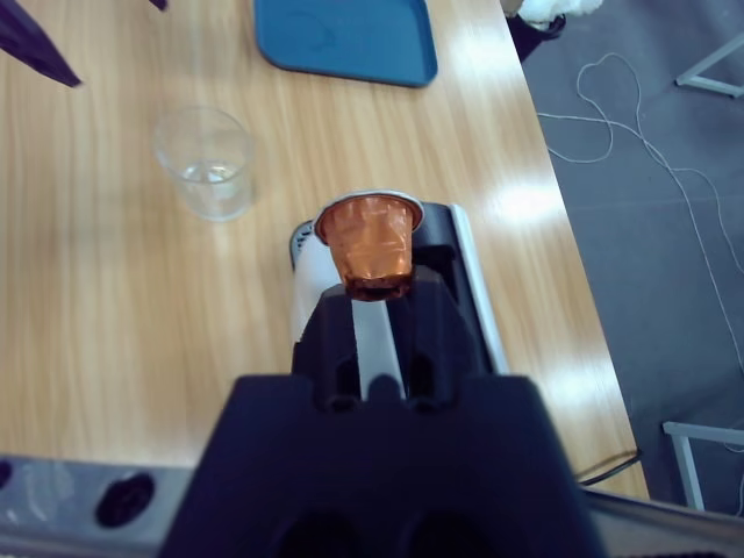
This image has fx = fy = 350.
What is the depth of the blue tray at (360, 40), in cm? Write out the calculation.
Actual size ≈ 23.9 cm
Opposite edges: (258, 43), (433, 43)
Apparent size = 433 − 258 = 175 px
Depth = focal length × actual size ÷ apparent size = 350 × 23.9 ÷ 175 = 47.8 cm
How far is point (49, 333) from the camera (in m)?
0.29
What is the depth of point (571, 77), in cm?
174.4
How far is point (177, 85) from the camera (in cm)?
36.9
